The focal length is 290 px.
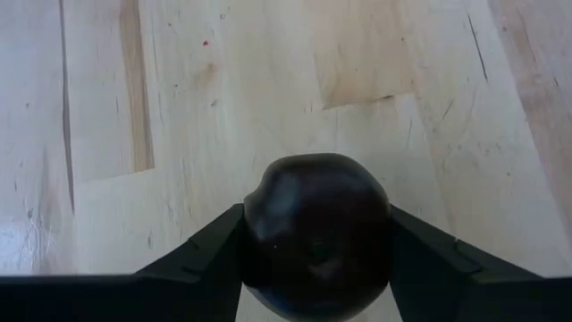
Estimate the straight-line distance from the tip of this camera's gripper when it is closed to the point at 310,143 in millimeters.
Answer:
40

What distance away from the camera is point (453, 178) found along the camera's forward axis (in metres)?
0.130

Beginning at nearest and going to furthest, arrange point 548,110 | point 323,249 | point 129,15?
point 323,249 < point 548,110 < point 129,15

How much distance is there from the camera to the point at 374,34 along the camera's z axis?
144 millimetres

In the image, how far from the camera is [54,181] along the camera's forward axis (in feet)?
0.479

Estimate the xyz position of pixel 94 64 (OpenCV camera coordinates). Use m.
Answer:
(-0.105, -0.053, 0.155)

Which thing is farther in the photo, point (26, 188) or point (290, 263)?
point (26, 188)

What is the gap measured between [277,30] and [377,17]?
0.051 m

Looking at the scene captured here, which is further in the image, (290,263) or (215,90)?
(215,90)

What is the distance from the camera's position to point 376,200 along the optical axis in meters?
0.088

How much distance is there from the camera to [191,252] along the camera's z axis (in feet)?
0.221

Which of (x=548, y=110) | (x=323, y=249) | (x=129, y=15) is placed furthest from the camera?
(x=129, y=15)

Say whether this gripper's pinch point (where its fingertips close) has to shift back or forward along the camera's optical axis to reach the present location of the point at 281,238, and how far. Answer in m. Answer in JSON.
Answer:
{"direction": "back", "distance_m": 0.027}

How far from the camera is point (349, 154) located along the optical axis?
0.445 feet

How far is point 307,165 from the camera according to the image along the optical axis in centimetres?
9.1

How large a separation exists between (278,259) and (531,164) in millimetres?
124

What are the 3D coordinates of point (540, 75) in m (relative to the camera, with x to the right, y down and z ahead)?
(0.118, -0.041, 0.134)

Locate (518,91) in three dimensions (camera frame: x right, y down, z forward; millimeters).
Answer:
(107, -34, 133)

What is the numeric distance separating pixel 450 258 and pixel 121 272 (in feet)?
0.456

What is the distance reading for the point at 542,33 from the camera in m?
0.137

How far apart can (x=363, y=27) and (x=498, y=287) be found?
0.426 ft

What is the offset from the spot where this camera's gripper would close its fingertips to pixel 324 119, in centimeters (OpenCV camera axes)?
(0.7, -4.0, 3.0)

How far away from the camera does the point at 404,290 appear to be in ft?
0.277

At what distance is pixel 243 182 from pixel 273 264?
0.200ft

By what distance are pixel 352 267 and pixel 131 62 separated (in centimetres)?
14.9

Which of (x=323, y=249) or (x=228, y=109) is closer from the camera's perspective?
(x=323, y=249)

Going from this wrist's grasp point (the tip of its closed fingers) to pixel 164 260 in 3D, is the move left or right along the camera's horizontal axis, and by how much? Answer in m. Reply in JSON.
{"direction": "left", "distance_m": 0.038}
